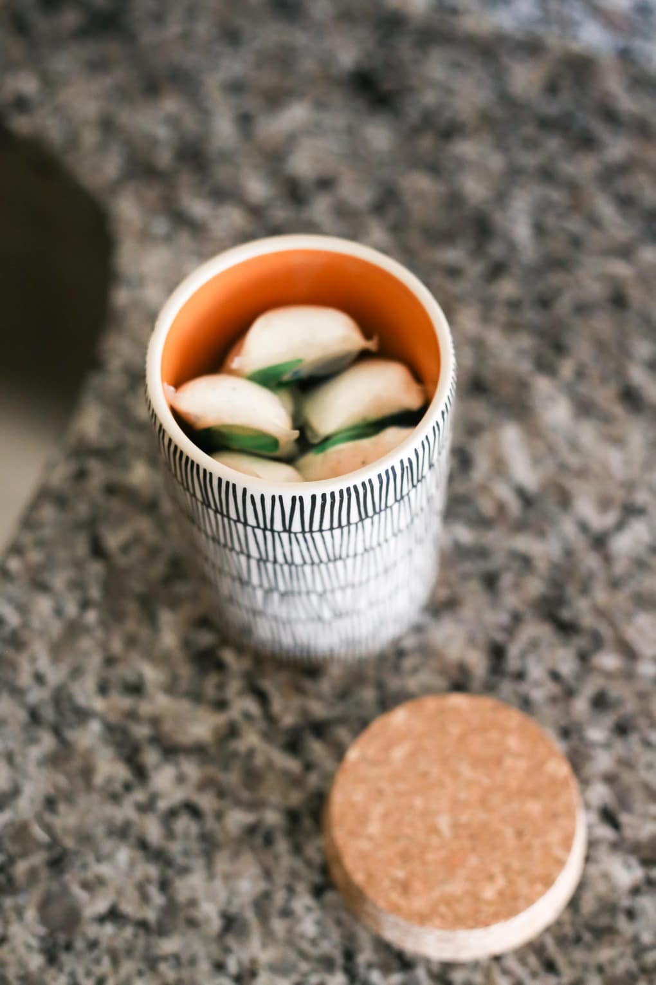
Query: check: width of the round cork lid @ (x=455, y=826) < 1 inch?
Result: Nope
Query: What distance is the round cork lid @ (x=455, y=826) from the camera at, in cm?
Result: Approximately 43.6 centimeters
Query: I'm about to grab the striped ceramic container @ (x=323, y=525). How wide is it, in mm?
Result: Approximately 84 millimeters
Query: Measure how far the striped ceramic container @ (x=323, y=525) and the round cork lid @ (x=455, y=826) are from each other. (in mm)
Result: Approximately 107 millimeters
